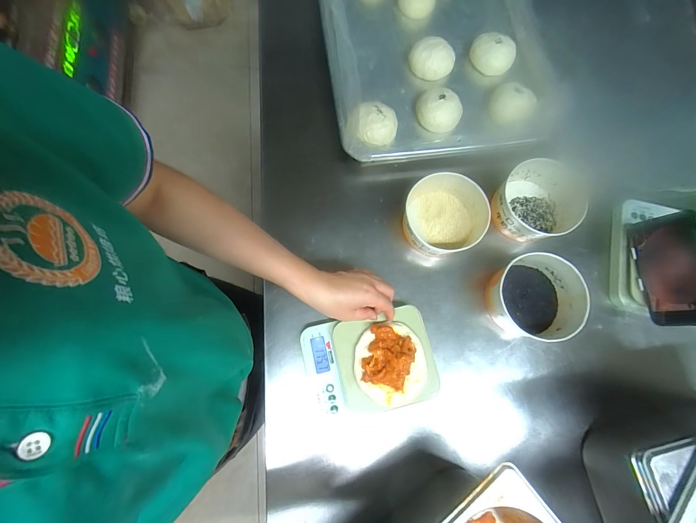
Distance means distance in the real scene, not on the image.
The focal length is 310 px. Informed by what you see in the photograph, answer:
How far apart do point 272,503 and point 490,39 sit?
2.789ft

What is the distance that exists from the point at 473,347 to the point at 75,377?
491mm

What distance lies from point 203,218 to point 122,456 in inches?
9.27

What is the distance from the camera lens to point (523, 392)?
479 millimetres

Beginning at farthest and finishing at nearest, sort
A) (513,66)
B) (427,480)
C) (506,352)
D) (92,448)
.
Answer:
(513,66) → (506,352) → (427,480) → (92,448)

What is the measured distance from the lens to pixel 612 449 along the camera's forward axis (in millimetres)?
441

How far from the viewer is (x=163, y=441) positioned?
0.209 metres

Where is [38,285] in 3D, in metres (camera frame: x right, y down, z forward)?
(-0.147, 0.012, 0.146)

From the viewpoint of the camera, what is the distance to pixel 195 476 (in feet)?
1.019

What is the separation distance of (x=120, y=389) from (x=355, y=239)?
0.404m

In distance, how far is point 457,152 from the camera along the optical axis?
21.89 inches

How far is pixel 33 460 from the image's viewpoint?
137 mm

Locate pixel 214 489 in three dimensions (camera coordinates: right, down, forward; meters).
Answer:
(-0.479, 0.820, 1.102)

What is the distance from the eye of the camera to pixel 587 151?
527mm

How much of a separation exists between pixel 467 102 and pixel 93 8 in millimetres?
1664

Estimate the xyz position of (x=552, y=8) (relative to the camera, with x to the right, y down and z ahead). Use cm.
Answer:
(40.0, -49.3, 59.9)

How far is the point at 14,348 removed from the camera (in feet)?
0.446

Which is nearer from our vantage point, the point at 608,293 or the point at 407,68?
the point at 608,293

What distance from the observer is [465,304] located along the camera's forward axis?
52.0cm

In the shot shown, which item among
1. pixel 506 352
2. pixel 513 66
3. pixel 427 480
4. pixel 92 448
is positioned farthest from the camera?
pixel 513 66

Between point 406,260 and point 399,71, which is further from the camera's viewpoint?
point 399,71

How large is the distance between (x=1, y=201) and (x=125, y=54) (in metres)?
1.813
